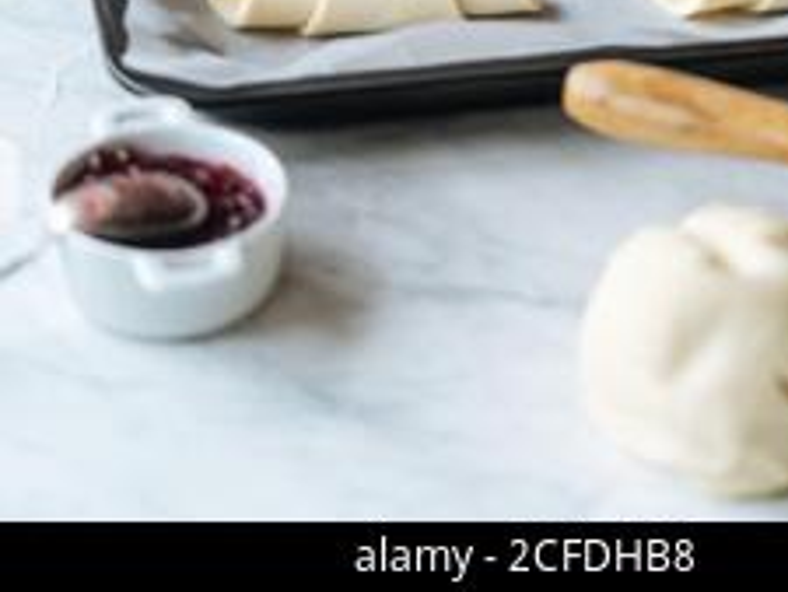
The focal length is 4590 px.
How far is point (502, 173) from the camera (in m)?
1.480
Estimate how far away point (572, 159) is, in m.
1.487
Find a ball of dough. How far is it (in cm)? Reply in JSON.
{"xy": [747, 348], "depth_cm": 133.5}
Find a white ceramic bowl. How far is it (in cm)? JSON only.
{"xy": [180, 271], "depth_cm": 138.6}
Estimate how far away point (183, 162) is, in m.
1.423
